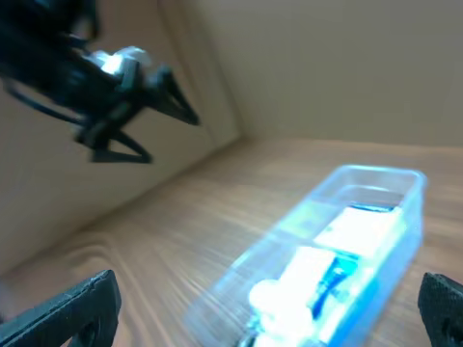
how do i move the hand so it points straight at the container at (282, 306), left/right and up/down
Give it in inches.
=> Right 0.1 inches and down 5.3 inches.
